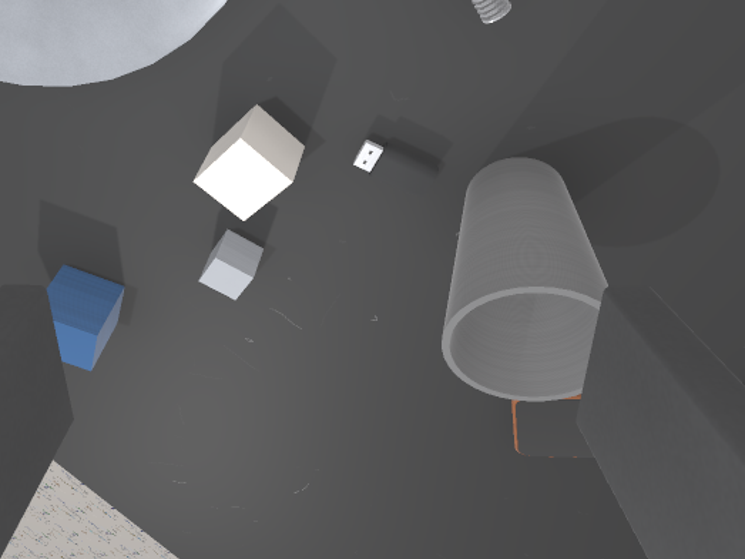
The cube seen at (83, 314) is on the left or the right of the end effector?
Left.
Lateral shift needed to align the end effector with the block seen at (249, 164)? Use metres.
Left 0.033 metres.
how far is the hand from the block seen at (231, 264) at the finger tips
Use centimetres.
24.6 centimetres.
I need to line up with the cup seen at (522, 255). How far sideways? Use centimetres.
Right 7.1 centimetres.
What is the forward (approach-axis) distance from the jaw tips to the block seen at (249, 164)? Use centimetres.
18.9 centimetres.
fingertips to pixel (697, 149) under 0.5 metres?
Yes.
